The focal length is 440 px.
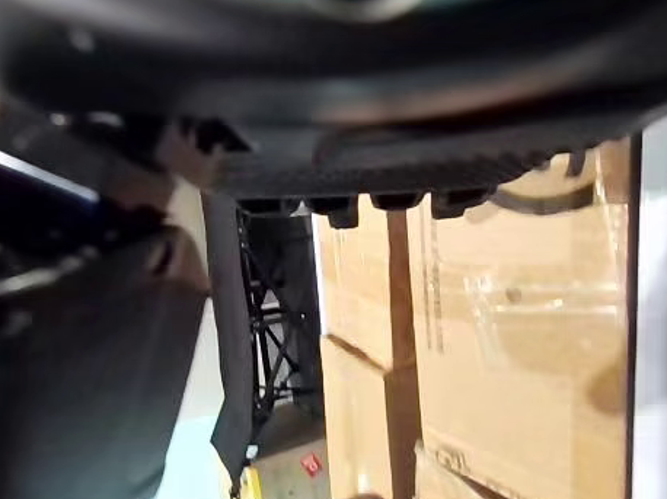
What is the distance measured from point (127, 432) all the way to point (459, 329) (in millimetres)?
284

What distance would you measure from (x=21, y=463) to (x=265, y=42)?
0.052 m

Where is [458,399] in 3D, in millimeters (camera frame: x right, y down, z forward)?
(96, 115, 328)

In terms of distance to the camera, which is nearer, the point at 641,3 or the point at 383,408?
the point at 641,3

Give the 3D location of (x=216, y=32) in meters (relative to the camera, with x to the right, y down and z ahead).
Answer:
(-0.012, -0.022, 0.047)

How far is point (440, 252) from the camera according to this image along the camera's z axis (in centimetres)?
31.8

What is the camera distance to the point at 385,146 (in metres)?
0.062

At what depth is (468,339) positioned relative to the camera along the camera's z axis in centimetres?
31.0

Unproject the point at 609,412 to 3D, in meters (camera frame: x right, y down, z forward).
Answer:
(0.146, 0.086, 0.228)

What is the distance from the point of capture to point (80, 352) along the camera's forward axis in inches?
1.90

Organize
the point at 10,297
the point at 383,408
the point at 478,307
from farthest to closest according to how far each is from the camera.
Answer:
1. the point at 383,408
2. the point at 478,307
3. the point at 10,297

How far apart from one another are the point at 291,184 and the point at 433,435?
1.116ft

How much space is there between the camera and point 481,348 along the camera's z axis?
0.988 ft

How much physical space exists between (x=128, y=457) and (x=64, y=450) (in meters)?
0.013

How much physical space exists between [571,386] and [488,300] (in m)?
0.070

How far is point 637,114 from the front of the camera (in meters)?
0.058

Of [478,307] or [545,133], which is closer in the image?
[545,133]

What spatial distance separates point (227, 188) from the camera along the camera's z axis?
0.077m

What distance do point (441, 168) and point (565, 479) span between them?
269 millimetres

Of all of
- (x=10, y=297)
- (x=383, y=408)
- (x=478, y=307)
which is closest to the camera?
(x=10, y=297)

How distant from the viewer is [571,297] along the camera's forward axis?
237 millimetres

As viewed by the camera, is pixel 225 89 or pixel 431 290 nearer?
pixel 225 89

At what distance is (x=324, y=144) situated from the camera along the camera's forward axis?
0.062 m
